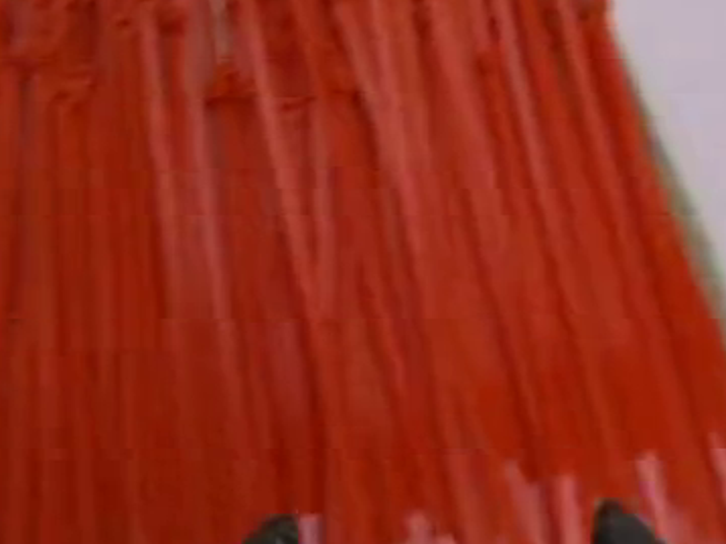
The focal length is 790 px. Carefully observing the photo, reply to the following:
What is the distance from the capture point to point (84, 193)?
26.2 cm

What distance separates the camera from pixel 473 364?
244mm

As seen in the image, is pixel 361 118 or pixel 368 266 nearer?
pixel 368 266

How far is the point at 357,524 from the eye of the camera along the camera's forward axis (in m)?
0.220

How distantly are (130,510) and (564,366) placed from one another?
0.132m

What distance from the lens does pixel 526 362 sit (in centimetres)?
24.5

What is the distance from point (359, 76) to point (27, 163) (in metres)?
0.115

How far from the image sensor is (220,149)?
275mm

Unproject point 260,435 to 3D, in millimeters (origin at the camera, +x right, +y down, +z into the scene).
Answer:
(-29, 46, 230)

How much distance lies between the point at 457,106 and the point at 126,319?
5.35 inches

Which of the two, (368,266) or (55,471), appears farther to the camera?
(368,266)

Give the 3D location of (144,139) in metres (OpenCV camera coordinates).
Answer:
(-0.072, -0.044, 0.273)

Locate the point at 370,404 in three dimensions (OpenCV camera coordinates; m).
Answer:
(0.003, 0.039, 0.236)

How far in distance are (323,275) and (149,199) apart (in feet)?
0.202

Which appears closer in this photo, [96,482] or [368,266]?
[96,482]

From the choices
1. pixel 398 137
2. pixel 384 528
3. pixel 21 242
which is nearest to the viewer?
pixel 384 528

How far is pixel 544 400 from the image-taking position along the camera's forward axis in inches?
9.45

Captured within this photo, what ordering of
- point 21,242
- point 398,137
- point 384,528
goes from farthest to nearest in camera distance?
point 398,137 > point 21,242 > point 384,528

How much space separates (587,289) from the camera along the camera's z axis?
260 millimetres

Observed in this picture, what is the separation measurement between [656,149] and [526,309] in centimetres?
8.8

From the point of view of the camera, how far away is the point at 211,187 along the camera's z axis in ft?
0.875

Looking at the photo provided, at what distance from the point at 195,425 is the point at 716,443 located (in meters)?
0.158

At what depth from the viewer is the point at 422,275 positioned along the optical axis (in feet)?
0.841
